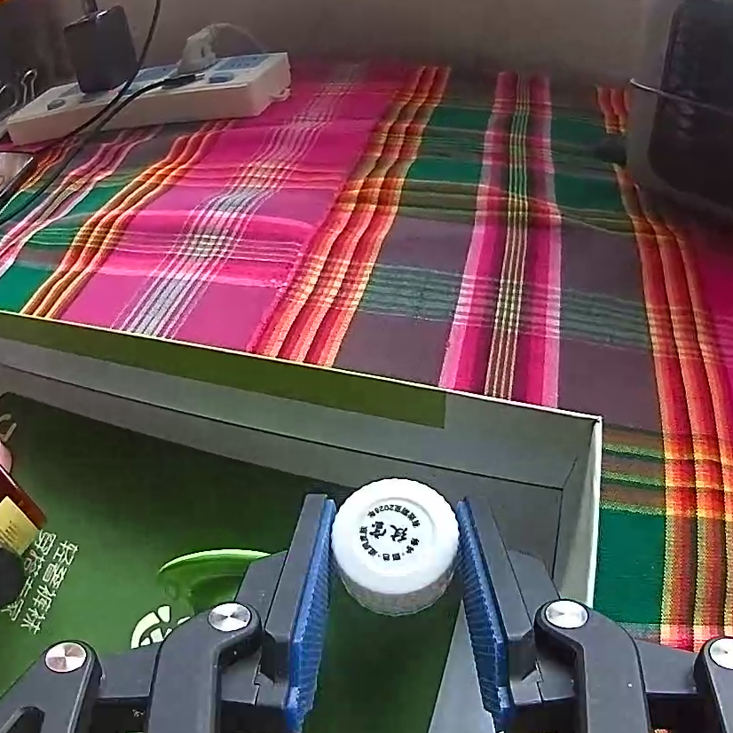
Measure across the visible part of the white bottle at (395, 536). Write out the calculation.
Physical size: about 3.0 cm
Edge pixels: (395, 478), (395, 616)
Apparent size = 616 - 478 = 138 px
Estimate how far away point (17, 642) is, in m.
0.120
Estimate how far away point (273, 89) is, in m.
0.350
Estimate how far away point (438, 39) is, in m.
0.391
